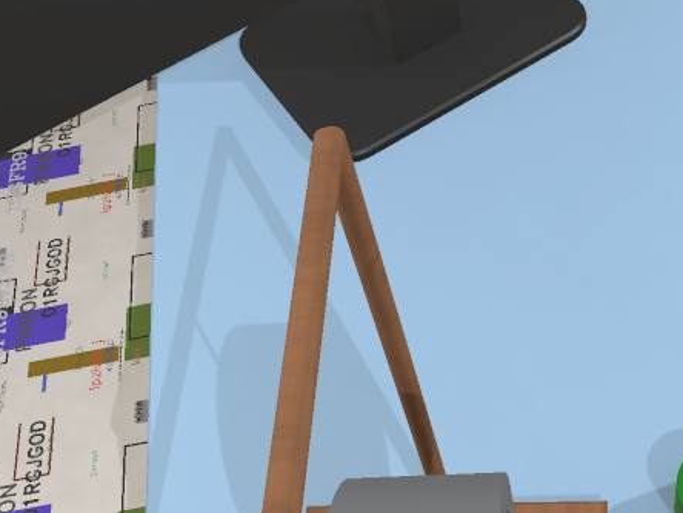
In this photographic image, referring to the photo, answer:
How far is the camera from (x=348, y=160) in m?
0.33

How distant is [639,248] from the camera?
25.97 inches

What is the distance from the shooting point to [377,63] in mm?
785

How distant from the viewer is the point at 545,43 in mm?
764

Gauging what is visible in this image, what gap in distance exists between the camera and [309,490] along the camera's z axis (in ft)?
2.01

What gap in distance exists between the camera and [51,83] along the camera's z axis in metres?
0.68

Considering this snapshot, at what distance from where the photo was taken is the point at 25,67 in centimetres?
66.6

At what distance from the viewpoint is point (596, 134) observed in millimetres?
719

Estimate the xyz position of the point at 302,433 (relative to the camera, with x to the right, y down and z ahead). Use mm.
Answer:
(-9, 43, 269)

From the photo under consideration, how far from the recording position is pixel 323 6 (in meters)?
0.83
